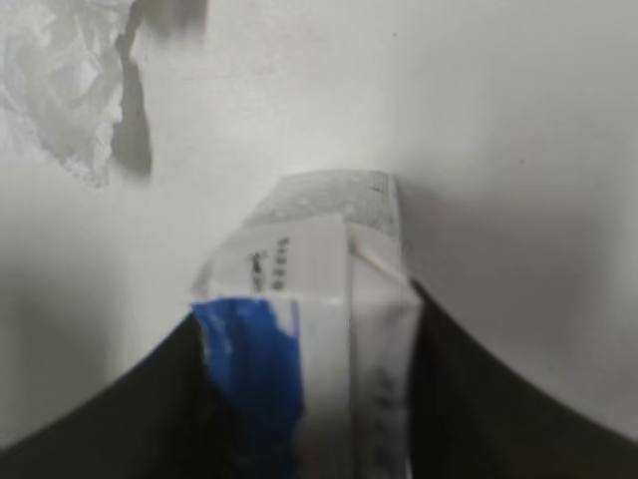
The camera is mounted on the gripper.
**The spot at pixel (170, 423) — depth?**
0.069 m

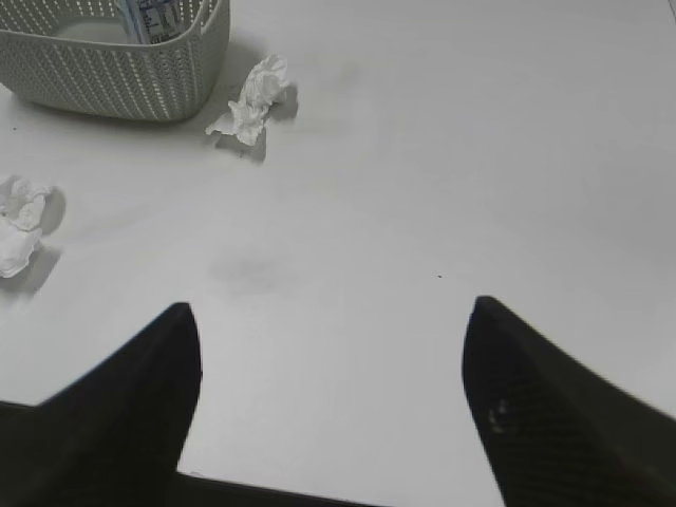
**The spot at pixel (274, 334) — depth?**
0.321 m

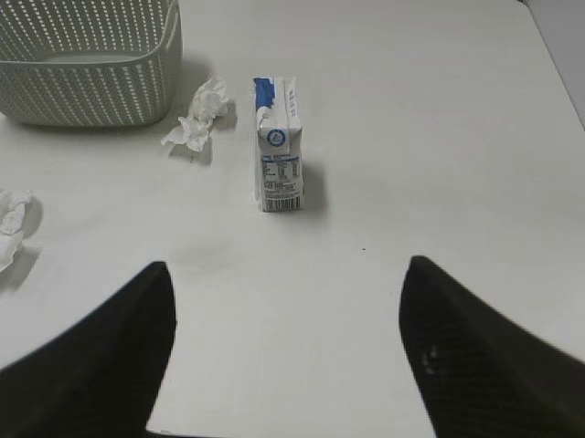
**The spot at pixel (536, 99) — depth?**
0.495 m

